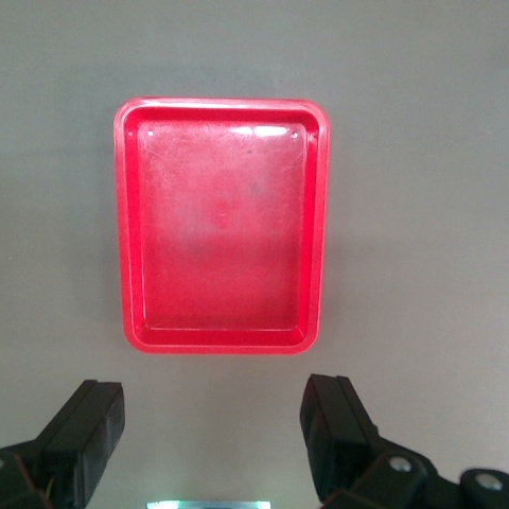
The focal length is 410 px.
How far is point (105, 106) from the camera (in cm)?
52.2
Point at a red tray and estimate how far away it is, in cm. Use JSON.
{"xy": [222, 177], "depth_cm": 54.2}
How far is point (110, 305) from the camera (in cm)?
58.1
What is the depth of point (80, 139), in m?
0.530
